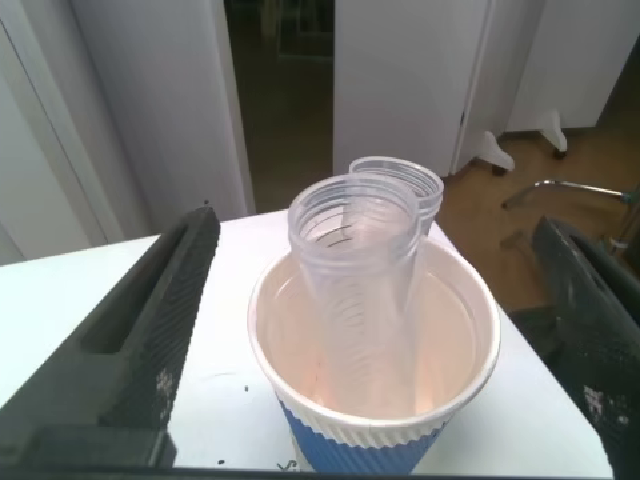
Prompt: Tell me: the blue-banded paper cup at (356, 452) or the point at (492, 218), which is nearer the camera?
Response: The blue-banded paper cup at (356, 452).

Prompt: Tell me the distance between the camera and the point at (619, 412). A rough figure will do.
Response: About 81 mm.

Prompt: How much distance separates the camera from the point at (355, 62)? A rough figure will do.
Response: About 1169 mm.

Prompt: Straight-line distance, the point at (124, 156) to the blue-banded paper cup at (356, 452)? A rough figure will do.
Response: About 1069 mm.

